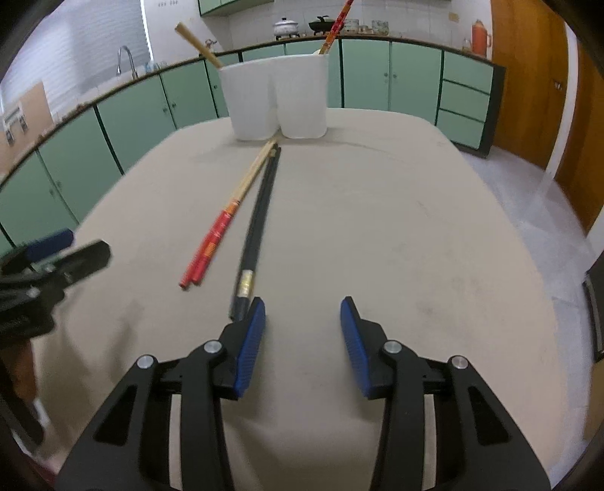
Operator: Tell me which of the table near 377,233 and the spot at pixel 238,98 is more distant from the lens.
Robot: spot at pixel 238,98
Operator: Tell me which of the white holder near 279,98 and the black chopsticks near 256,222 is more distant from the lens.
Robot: white holder
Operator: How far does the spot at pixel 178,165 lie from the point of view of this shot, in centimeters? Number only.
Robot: 29.5
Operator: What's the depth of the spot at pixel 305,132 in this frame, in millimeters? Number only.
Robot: 295
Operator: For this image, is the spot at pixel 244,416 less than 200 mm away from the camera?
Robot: yep
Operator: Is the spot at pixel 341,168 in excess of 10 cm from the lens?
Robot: yep
